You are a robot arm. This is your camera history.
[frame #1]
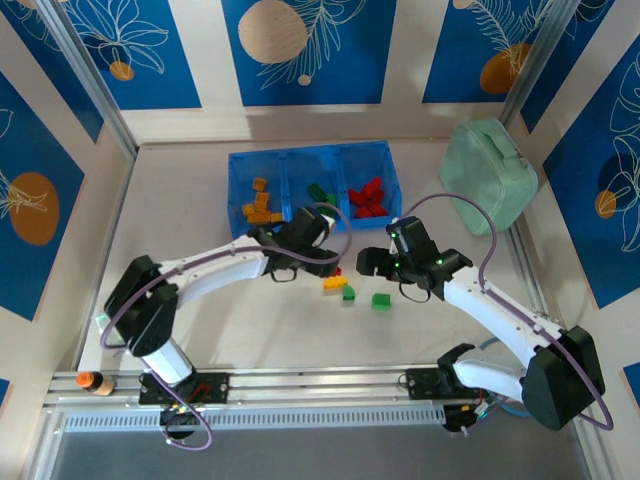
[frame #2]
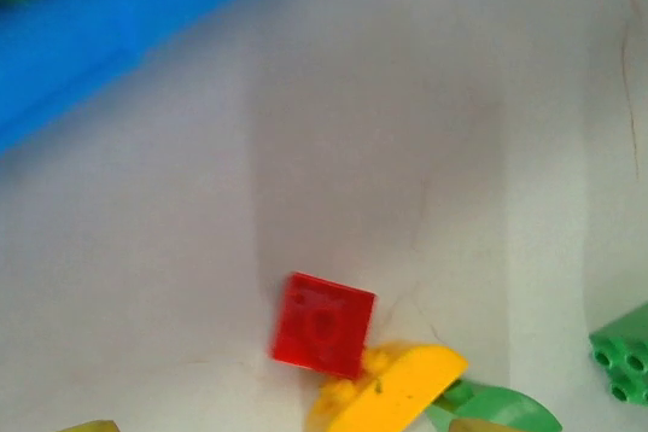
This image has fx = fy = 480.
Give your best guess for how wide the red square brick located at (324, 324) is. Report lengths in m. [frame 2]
0.032
